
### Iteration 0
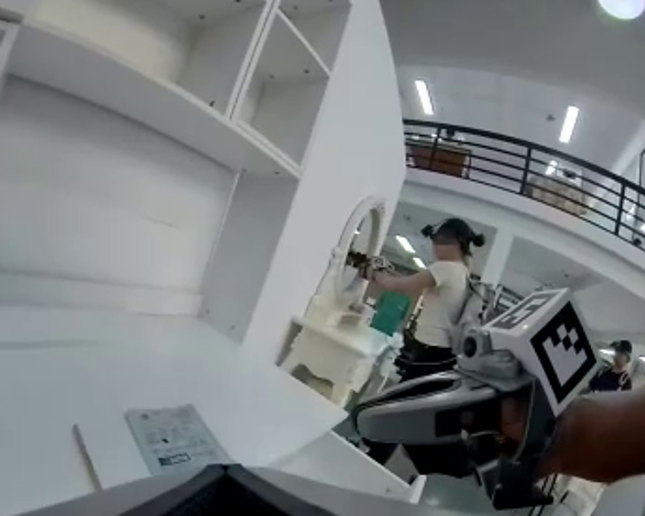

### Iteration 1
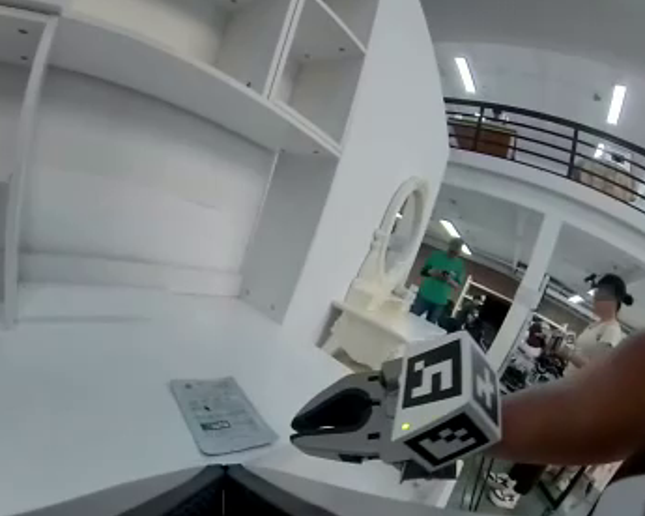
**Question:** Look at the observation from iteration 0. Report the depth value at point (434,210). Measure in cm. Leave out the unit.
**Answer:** 424

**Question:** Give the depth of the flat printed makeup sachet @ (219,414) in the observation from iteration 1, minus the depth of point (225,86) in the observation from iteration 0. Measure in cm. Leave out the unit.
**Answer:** -24

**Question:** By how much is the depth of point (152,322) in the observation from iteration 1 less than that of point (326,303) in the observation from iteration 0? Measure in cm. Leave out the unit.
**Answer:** 117

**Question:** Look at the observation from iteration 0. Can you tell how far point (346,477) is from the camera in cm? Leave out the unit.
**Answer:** 54

